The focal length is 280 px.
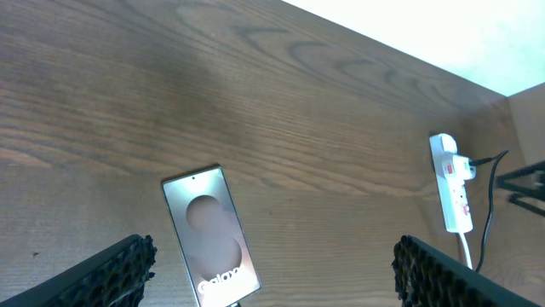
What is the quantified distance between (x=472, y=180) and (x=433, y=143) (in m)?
0.16

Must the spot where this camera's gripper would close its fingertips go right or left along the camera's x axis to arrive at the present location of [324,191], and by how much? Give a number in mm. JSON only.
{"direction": "right", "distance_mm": 81}

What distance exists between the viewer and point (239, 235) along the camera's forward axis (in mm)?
353

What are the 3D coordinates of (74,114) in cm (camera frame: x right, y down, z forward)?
(-22.7, -4.4, 31.0)

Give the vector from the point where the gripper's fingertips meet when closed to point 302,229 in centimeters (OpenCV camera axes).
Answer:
(4.2, 7.7, 31.0)

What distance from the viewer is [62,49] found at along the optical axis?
0.32 m

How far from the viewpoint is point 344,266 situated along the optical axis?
42.1 cm

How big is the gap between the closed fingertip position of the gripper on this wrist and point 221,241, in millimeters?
265

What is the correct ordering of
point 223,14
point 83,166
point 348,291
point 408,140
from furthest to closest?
point 408,140 → point 223,14 → point 348,291 → point 83,166

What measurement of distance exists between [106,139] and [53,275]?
146 mm

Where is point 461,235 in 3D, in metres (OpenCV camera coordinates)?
(0.376, 0.164, 0.550)

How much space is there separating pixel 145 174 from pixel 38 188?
100mm

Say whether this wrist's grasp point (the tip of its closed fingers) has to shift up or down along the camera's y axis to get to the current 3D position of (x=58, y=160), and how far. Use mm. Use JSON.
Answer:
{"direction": "up", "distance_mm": 26}

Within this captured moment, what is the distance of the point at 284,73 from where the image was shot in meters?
0.47

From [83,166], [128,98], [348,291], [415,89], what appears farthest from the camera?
[415,89]

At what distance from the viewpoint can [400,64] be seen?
2.104 ft

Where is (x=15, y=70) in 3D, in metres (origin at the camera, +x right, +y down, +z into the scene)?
(-0.280, -0.090, 0.296)

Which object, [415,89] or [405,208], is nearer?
[405,208]

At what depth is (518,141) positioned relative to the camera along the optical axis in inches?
32.71

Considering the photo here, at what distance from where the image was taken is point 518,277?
632 millimetres

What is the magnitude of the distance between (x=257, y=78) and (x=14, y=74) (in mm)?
293

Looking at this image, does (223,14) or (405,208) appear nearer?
(223,14)

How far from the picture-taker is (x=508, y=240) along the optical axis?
0.66 m

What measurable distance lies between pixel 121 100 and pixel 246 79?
7.01 inches

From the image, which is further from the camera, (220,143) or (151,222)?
(220,143)

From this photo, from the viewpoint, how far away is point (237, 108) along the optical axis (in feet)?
1.34

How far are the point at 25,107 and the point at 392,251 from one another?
21.52 inches
